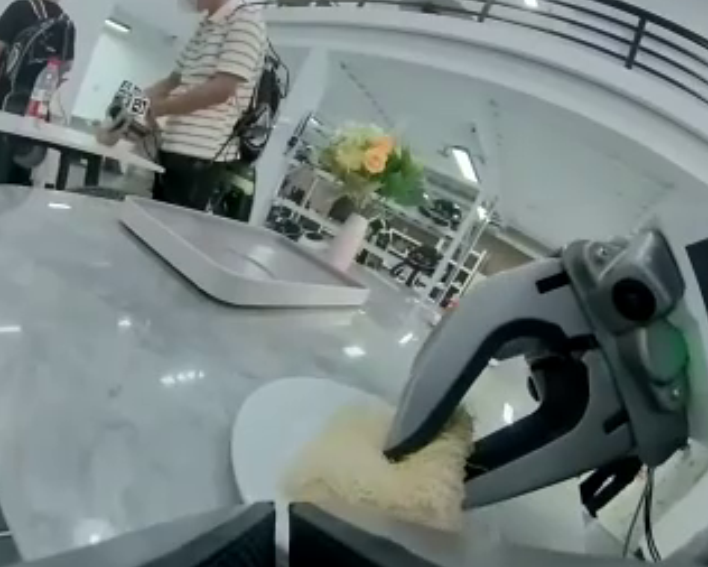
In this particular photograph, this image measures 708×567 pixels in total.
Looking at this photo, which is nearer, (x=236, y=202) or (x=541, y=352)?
(x=541, y=352)

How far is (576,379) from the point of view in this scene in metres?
0.13

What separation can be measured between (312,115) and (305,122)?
10.2 centimetres

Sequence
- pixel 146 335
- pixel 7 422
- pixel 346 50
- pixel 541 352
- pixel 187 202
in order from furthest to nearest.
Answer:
pixel 346 50
pixel 187 202
pixel 146 335
pixel 541 352
pixel 7 422

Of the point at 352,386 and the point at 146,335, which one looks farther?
the point at 352,386

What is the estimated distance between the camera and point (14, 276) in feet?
0.49

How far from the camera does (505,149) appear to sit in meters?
3.85

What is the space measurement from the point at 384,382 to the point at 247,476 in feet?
0.66

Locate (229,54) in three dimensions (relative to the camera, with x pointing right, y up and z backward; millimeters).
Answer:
(-406, 842, -1083)

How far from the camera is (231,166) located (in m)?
1.42

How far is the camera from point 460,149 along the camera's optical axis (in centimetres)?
416.9

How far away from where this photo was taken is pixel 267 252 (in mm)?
520

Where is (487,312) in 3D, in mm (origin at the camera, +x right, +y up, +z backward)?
(56, -11, -141)

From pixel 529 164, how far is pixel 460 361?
14.607ft

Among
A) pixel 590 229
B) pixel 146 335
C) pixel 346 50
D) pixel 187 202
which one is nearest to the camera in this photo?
pixel 146 335

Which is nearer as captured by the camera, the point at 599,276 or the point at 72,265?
the point at 599,276

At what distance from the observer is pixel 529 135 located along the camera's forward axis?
3395mm

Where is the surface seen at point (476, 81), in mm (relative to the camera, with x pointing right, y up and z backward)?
(1104, 1772, -2850)

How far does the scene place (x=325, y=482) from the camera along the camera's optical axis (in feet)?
0.37

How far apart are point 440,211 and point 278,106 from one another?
182.4 cm

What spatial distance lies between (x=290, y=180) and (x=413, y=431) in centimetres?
392.9

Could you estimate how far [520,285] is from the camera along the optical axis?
14.3cm

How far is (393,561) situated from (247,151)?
1602 mm
